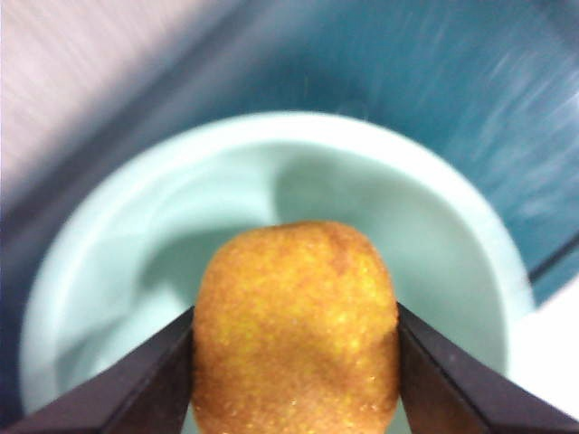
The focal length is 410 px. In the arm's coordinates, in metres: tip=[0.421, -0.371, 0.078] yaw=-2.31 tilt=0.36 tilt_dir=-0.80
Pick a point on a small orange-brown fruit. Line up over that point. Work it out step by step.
Small orange-brown fruit: pixel (298, 330)
Where the gripper would land: (299, 316)
Error right in the image ~ -0.001 m
Error up in the image ~ 0.003 m
Image right, in the arm's axes = (cos(yaw), sin(yaw)) = (cos(-2.31), sin(-2.31)) = (-0.674, -0.739)
Image up, in the arm's axes = (-sin(yaw), cos(yaw)) = (0.739, -0.674)
Move = error right * image right + error up * image up = -0.001 * (-0.674, -0.739) + 0.003 * (0.739, -0.674) = (0.003, -0.001) m
Target = tip + move = (0.421, -0.371) + (0.003, -0.001) = (0.424, -0.372) m
Length of the move = sqrt(0.003**2 + (-0.001)**2) = 0.003 m
Lined up to begin with (within 0.02 m)? 0.003 < 0.02, so yes
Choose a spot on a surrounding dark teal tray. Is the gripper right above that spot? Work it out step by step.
Surrounding dark teal tray: pixel (507, 100)
Where the gripper would land: (299, 316)
Error right in the image ~ 0.082 m
Error up in the image ~ 0.075 m
Image right, in the arm's axes = (cos(yaw), sin(yaw)) = (cos(-2.31), sin(-2.31)) = (-0.674, -0.739)
Image up, in the arm's axes = (-sin(yaw), cos(yaw)) = (0.739, -0.674)
Move = error right * image right + error up * image up = 0.082 * (-0.674, -0.739) + 0.075 * (0.739, -0.674) = (0.000, -0.111) m
Target = tip + move = (0.421, -0.371) + (0.000, -0.111) = (0.421, -0.482) m
Length of the move = sqrt(0.000**2 + (-0.111)**2) = 0.111 m
Lined up (within 0.02 m)? 0.111 >= 0.02, so no
